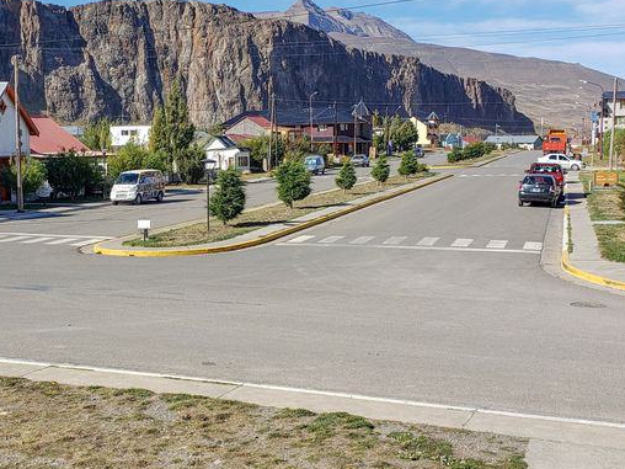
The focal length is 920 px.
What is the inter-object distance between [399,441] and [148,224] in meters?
19.2

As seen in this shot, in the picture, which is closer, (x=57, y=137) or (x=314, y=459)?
(x=314, y=459)

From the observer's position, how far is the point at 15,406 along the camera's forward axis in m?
9.15

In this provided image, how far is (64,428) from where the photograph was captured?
8410mm

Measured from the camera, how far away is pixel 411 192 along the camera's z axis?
52300 millimetres

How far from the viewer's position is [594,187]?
2122 inches

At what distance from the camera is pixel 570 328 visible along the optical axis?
47.7 feet

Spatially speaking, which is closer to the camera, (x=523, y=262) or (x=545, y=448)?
(x=545, y=448)

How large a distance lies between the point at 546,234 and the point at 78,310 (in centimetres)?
1900

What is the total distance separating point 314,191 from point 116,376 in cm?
4253

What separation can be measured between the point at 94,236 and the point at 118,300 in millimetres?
13504

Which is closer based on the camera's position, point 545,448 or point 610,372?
point 545,448

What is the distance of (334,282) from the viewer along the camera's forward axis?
760 inches

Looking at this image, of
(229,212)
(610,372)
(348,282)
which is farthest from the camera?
(229,212)

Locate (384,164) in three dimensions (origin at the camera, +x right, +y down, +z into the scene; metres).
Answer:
(4.29, -4.26, 56.91)

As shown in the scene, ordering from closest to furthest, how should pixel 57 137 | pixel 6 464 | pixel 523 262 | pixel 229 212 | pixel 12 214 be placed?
pixel 6 464 < pixel 523 262 < pixel 229 212 < pixel 12 214 < pixel 57 137

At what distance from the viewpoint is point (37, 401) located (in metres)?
9.36

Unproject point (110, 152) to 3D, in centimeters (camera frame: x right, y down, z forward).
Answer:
(-1720, -703, 7690)

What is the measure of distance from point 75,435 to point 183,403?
1.45m

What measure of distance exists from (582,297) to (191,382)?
9.90m

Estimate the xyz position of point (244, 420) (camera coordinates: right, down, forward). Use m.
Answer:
(-0.66, 1.79, 8.83)

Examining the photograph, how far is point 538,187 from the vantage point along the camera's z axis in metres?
41.8

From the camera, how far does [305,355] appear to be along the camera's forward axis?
12.2 metres
